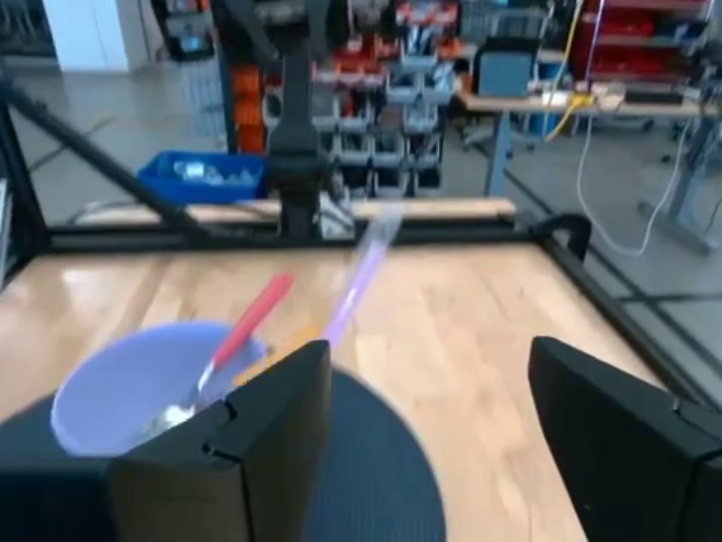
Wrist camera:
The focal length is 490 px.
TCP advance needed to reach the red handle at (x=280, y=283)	11 inches
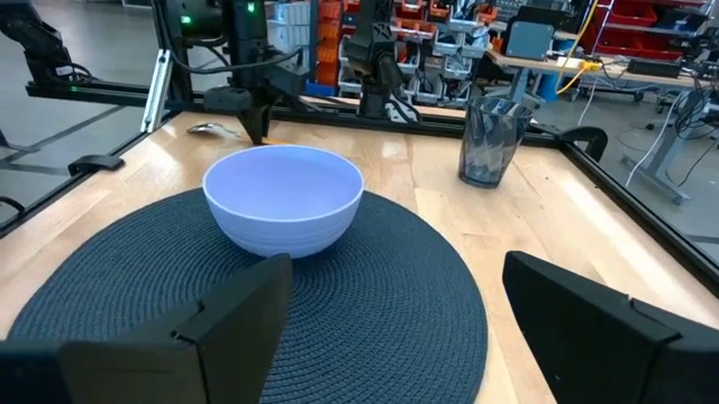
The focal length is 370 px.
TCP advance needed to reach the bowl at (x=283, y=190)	12 inches
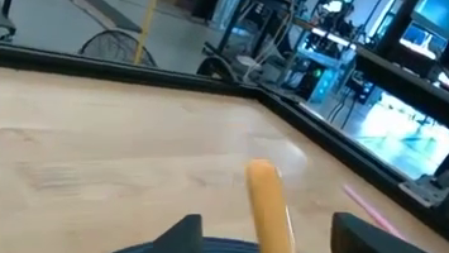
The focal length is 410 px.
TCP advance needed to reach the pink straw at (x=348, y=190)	15 inches
